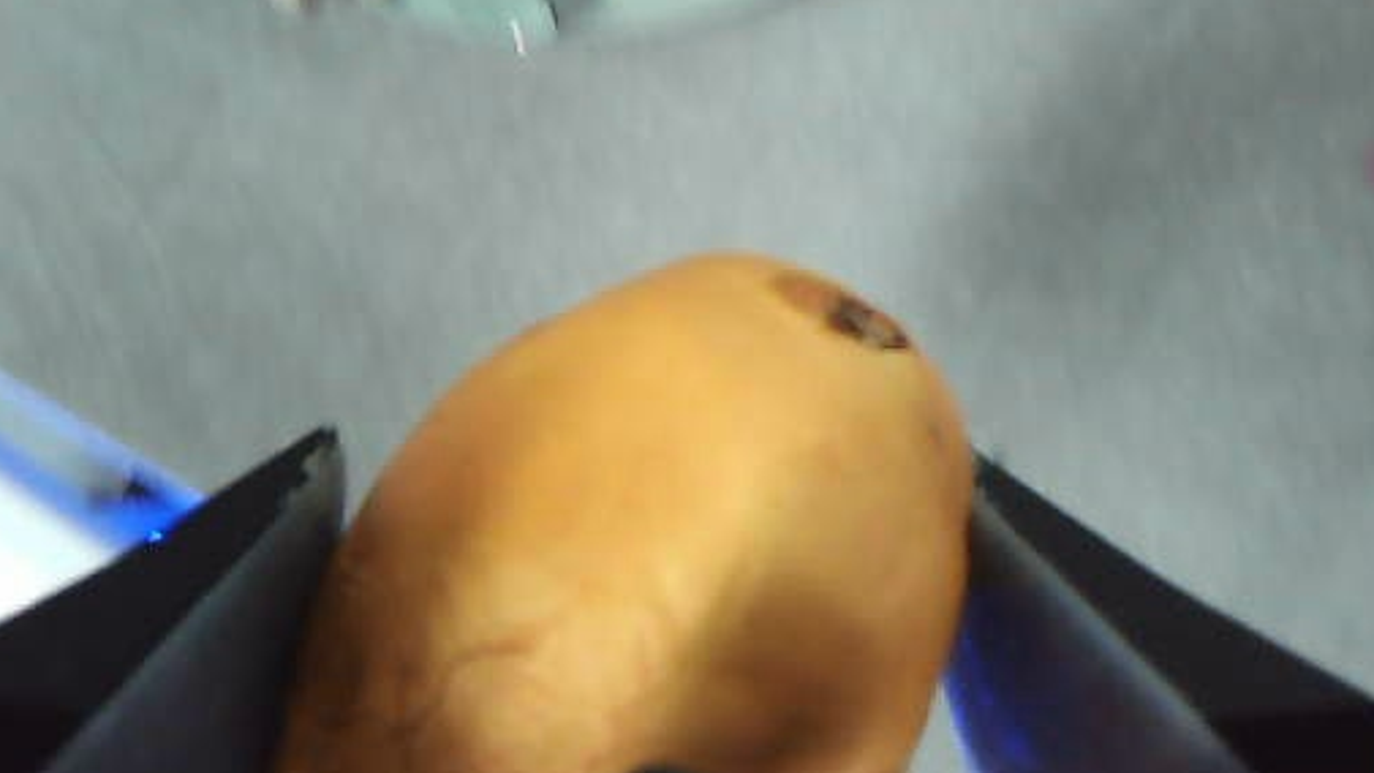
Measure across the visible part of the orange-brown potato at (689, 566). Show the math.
True size: about 5.6 cm
Opposite edges: (333, 566), (967, 566)
Size in the image = 967 - 333 = 634 px
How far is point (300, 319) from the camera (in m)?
0.372
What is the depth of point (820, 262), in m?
0.361
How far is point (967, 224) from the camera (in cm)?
35.8
